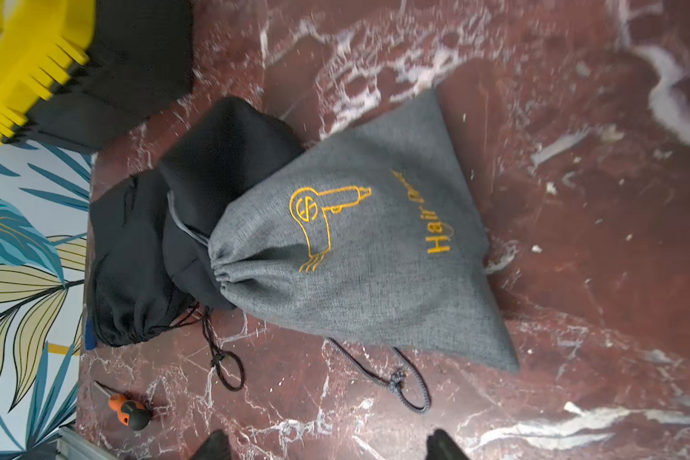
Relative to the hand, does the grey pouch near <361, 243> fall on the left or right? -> Right
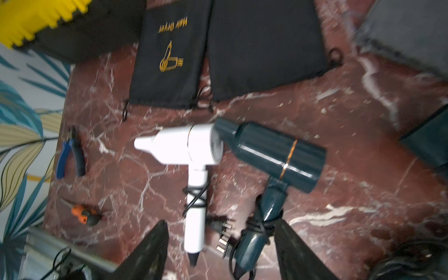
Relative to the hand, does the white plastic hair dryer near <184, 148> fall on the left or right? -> Left
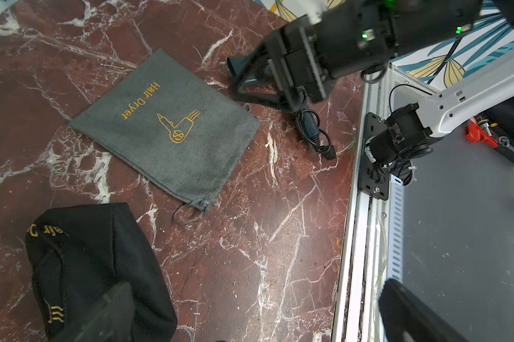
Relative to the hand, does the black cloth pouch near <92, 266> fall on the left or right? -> Left
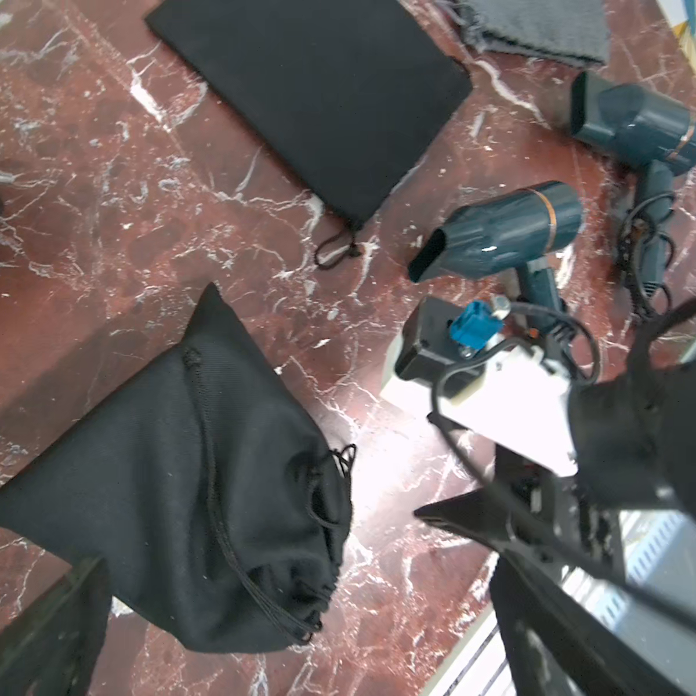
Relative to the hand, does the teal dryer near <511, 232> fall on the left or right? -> Right
